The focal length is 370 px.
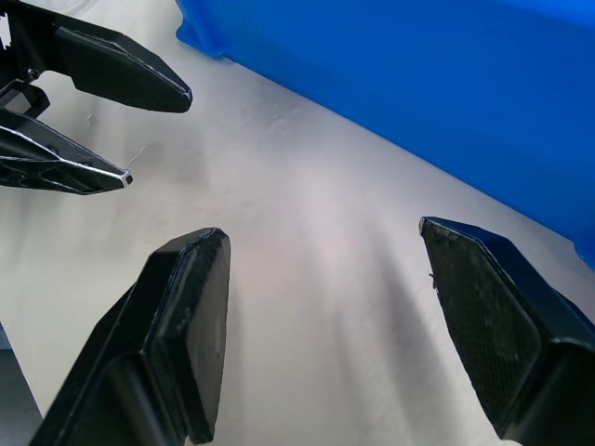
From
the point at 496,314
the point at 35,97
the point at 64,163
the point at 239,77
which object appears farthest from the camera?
the point at 239,77

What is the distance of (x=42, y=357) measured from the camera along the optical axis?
0.510 ft

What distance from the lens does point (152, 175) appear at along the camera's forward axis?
0.192 meters

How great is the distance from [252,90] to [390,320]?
0.147m

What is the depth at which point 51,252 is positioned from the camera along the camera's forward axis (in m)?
0.181

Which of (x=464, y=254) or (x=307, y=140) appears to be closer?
(x=464, y=254)

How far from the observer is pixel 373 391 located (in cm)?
12.3

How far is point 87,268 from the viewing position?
0.564 ft

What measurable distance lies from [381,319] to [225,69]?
17.3 centimetres

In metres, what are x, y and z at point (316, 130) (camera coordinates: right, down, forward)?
(0.010, -0.046, 0.184)

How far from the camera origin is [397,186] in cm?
15.9

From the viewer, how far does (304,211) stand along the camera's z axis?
0.534ft

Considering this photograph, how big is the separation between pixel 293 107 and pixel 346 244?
0.087 meters

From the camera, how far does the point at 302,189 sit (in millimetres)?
169

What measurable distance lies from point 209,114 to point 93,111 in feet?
0.270

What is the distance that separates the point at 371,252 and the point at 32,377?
0.152 meters

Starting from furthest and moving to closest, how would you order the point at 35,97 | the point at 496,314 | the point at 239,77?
the point at 239,77 → the point at 35,97 → the point at 496,314

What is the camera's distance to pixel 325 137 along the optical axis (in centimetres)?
18.1

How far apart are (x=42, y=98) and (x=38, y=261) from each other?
3.11 inches

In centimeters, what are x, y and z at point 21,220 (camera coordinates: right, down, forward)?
(-14.9, 0.0, 19.5)

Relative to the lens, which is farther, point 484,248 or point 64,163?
point 64,163

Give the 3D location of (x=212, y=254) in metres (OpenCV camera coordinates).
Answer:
(-0.018, 0.007, 0.079)

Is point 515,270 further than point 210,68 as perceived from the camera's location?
No
